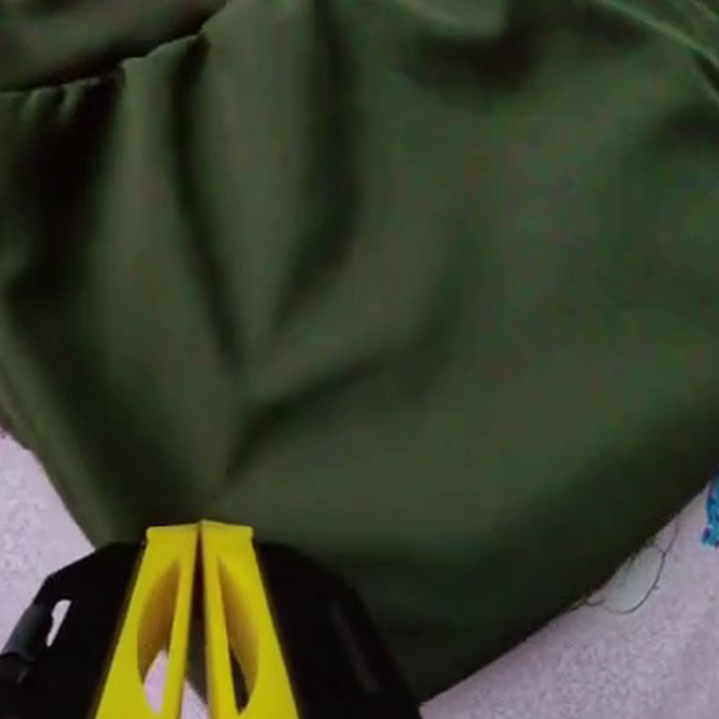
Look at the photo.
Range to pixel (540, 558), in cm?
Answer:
19.2 cm
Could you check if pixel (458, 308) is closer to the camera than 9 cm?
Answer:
no
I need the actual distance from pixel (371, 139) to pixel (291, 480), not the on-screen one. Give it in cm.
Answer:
13.9 cm
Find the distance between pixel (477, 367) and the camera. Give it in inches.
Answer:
7.7 in
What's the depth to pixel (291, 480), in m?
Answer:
0.178 m
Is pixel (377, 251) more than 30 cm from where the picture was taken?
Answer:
no
